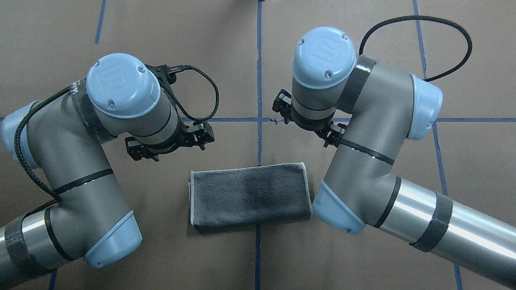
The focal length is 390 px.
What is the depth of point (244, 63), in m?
0.948
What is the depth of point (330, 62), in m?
0.473
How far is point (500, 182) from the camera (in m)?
0.852
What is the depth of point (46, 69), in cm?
93.9
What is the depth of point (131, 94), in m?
0.454
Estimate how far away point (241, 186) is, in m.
0.832
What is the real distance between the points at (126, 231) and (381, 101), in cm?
35.9
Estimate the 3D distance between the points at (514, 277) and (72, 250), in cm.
53.8
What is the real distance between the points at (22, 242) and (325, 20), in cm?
82.9
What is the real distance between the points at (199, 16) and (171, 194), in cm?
47.0
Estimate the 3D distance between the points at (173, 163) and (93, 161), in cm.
37.0
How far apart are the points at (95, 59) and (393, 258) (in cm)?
81.4
